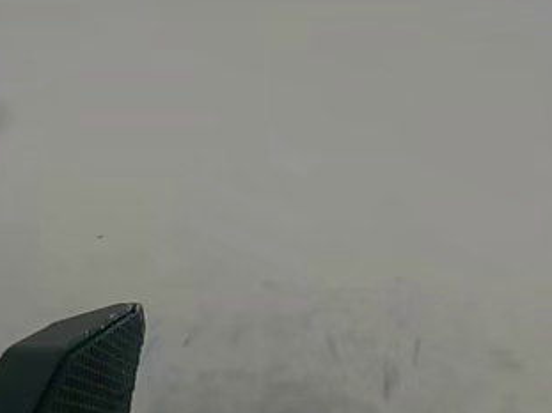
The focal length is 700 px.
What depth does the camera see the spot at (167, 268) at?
around 19.5 centimetres
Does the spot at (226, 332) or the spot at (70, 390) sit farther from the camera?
the spot at (226, 332)
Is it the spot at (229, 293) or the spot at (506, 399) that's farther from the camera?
the spot at (229, 293)
